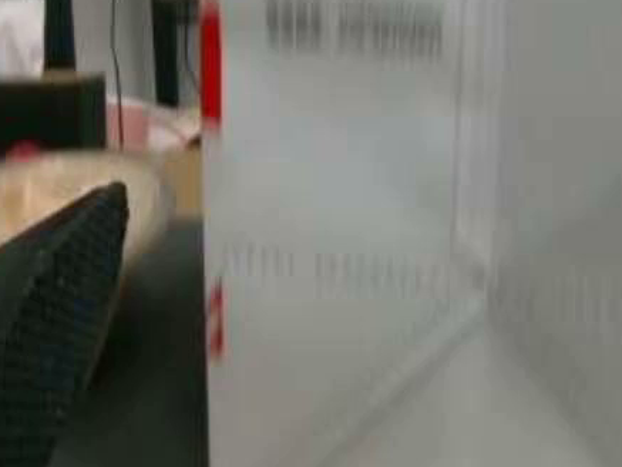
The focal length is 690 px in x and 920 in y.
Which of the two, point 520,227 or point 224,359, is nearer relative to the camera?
point 520,227

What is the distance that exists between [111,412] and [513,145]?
24.4cm

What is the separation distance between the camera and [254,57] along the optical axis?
0.225 m

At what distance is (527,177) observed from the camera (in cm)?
20.5

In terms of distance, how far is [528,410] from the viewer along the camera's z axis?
0.217m

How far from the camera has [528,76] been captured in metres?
0.199

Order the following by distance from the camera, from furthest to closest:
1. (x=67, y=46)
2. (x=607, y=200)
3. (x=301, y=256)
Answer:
(x=67, y=46)
(x=301, y=256)
(x=607, y=200)

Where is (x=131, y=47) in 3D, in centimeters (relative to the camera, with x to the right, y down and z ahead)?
(-34.4, -26.9, 134.1)

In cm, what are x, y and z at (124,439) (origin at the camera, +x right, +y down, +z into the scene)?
(-9.0, 7.4, 34.5)

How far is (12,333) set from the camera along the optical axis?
0.085 m

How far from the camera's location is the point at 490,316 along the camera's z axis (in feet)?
0.711

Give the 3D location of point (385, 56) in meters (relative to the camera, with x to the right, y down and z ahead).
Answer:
(0.023, -0.041, 0.212)

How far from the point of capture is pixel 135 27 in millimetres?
1345

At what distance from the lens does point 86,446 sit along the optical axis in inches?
13.38

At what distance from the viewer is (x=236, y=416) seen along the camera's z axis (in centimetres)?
25.4

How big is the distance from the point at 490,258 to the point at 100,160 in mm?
345

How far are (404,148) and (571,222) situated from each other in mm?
53

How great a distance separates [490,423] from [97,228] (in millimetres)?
152

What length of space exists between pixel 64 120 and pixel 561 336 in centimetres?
65.8

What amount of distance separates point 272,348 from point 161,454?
0.116m

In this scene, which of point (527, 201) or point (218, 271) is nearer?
point (527, 201)

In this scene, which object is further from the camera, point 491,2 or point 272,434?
point 272,434

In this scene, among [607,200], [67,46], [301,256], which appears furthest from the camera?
[67,46]
